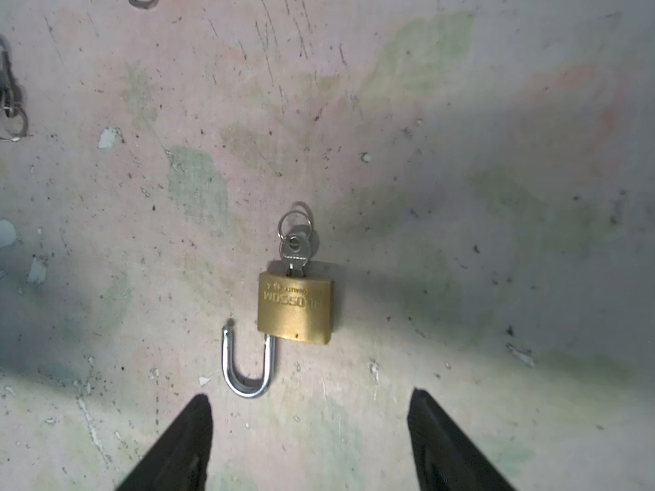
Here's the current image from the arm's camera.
how far till the fingertips are even with the brass padlock at pixel 295,308
[1] 0.103 m
[2] 0.049 m
[2]
what sideways move puts the gripper in line with the brass padlock at pixel 295,308?
0.003 m to the left
